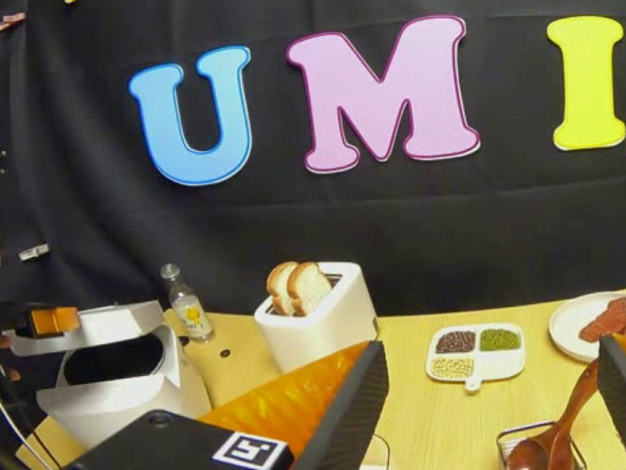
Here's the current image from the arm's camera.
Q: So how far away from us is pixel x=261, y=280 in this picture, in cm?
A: roughly 103.7 cm
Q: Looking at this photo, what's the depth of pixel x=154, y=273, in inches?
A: roughly 42.6 in
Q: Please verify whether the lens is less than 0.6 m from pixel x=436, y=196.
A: no
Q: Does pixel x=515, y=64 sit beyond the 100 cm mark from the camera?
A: no
